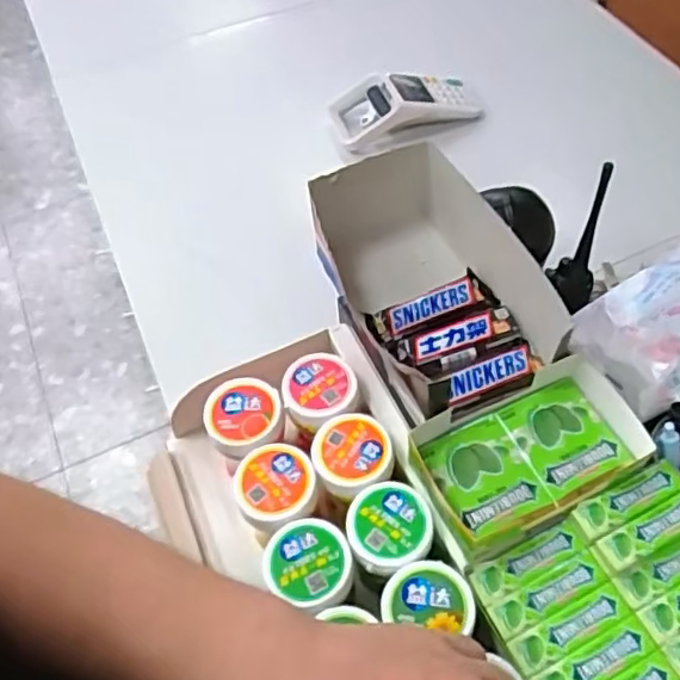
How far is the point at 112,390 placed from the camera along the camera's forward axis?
1.620 metres

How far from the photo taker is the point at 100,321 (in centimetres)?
170.6

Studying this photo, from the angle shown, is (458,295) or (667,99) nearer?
(458,295)

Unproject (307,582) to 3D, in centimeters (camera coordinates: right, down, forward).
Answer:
(-1.9, 14.6, 43.4)

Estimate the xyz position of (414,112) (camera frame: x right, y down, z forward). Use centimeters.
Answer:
(8.6, -26.0, 79.1)

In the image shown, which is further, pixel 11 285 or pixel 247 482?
pixel 11 285

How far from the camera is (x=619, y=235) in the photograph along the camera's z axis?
2.652 feet

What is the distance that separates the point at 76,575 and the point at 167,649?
0.174 ft

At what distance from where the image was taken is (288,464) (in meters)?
0.476

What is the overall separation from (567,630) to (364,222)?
1.107 ft

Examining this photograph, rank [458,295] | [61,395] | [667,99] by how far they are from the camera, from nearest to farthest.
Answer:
[458,295], [667,99], [61,395]

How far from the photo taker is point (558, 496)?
446mm

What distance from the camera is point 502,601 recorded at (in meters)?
0.423

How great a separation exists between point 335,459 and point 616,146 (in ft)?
1.772

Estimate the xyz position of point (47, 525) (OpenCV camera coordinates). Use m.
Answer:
(-0.138, 0.088, 0.346)

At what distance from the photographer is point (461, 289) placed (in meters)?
0.547

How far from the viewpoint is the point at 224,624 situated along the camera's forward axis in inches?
12.92

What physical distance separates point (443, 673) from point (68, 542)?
0.185 metres

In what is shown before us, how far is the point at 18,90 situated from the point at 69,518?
2257mm

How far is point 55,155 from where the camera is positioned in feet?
6.762

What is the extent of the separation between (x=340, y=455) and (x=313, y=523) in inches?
1.91

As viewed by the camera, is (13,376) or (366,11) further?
(13,376)

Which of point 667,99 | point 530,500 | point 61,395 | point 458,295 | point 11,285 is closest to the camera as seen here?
point 530,500
